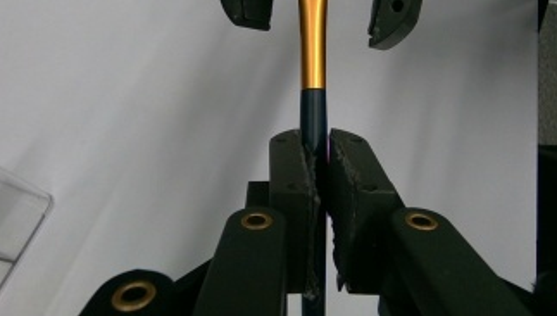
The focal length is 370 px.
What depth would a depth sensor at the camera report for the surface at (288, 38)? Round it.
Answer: 0.29m
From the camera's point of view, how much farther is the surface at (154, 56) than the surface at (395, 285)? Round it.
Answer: 0.22m
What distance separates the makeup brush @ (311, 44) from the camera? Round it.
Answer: 0.09m
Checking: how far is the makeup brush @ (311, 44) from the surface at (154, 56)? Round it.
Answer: 0.23m
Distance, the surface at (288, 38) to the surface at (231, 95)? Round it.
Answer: 0.07m
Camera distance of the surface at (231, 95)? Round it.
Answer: 0.27m
